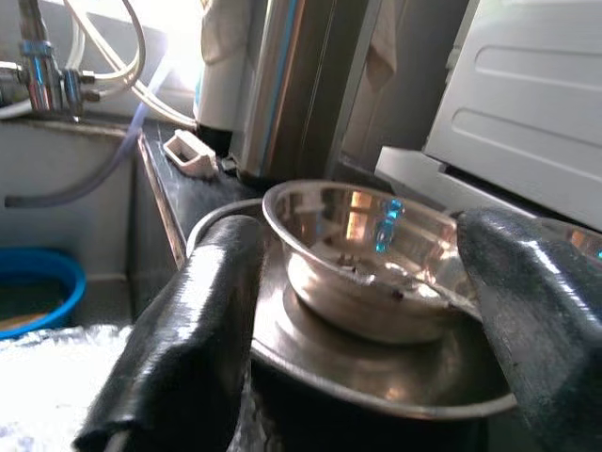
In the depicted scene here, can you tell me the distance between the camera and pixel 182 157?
380 mm

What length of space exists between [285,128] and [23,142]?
0.318 metres

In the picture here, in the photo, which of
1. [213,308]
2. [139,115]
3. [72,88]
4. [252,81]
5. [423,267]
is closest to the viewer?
[213,308]

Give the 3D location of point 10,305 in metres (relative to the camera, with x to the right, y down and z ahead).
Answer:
(-0.330, 0.095, 0.420)

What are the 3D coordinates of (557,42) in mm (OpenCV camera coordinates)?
(293, -204, 415)

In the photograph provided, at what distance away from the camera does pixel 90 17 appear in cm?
45.5

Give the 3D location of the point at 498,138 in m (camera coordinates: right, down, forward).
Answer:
(0.253, -0.107, 0.468)

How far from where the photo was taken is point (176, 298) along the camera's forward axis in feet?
0.205

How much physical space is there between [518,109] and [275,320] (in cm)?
42.7

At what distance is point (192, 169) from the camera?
35.5 centimetres

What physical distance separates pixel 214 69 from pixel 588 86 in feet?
1.320

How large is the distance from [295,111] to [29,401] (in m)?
0.303

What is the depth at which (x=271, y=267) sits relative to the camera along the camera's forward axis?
0.218 meters

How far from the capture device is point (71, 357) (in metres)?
0.116

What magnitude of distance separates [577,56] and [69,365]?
52.3 centimetres

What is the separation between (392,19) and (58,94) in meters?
0.388

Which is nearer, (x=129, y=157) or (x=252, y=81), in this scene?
(x=252, y=81)

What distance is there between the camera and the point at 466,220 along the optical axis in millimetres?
97

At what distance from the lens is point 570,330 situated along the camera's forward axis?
0.196 ft

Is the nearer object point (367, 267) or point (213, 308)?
point (213, 308)

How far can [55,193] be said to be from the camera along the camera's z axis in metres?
0.464

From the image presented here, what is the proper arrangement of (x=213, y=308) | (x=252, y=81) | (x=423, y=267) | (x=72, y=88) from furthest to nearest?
(x=252, y=81)
(x=72, y=88)
(x=423, y=267)
(x=213, y=308)
